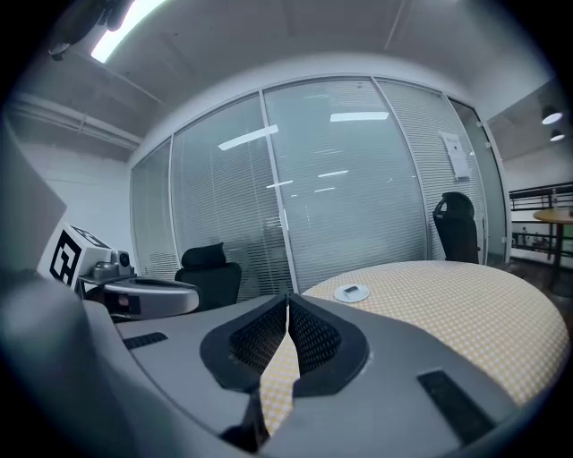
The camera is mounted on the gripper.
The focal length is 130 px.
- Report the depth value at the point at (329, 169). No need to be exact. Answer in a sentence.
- From the viewpoint of this photo, the point at (329, 169) is 87 cm away.
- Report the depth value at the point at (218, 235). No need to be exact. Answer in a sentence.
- From the viewpoint of this photo, the point at (218, 235) is 102 cm away.
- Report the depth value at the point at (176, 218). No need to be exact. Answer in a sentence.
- From the viewpoint of this photo, the point at (176, 218) is 109 cm away.
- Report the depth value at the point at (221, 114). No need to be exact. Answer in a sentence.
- From the viewpoint of this photo, the point at (221, 114) is 99 cm away.
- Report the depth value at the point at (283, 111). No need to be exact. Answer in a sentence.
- From the viewpoint of this photo, the point at (283, 111) is 90 cm away.
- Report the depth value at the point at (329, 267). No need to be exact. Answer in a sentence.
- From the viewpoint of this photo, the point at (329, 267) is 89 cm away.
